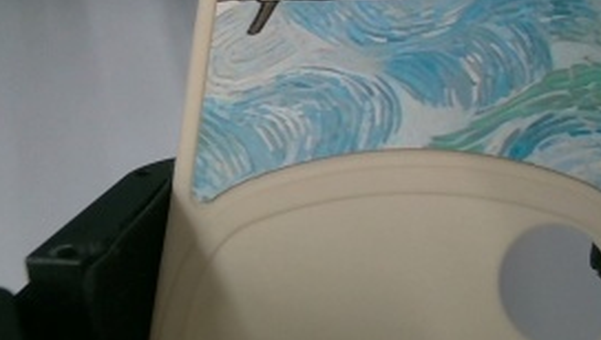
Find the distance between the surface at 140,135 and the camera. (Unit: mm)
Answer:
219 mm
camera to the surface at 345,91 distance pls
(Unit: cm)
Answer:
7.2 cm
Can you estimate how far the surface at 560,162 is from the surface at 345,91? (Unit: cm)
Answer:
3.3 cm
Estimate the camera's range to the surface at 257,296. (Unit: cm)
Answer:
6.9 cm
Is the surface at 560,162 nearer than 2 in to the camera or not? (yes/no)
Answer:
no
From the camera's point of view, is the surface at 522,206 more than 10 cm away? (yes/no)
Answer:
no
